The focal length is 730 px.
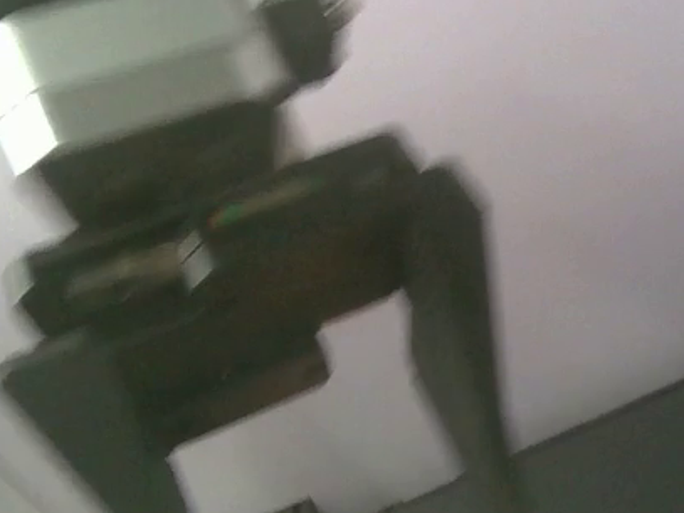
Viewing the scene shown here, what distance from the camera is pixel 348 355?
0.721m

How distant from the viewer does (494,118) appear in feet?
2.101

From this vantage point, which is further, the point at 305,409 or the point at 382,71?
the point at 305,409

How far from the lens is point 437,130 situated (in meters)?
0.643

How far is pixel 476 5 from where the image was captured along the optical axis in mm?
612

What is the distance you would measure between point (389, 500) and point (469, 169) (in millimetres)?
366

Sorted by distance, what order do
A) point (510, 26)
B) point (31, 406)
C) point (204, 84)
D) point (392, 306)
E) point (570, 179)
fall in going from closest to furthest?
point (204, 84), point (31, 406), point (510, 26), point (570, 179), point (392, 306)

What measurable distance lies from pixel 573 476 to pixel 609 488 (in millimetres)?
39

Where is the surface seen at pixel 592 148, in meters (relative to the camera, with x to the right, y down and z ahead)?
(0.231, -0.099, 0.650)

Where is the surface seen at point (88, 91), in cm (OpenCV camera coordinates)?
(-3.8, -2.5, 11.8)

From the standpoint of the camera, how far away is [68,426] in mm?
147

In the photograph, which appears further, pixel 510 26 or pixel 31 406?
pixel 510 26

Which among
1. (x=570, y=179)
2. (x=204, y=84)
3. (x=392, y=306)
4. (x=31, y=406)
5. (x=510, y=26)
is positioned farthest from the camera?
(x=392, y=306)

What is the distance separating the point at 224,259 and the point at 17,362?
4.4cm

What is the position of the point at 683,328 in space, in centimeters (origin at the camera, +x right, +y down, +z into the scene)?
(35.0, 7.4, 70.9)

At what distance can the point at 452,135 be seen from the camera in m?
0.644

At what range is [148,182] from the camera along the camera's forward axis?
14.6 cm

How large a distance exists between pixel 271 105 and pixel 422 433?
66.2cm

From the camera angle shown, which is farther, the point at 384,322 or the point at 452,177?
the point at 384,322

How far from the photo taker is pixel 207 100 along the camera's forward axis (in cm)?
12.4

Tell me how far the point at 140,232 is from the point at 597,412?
674 mm

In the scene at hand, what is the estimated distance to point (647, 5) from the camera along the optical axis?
615 mm

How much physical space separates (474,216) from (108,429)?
0.293 feet
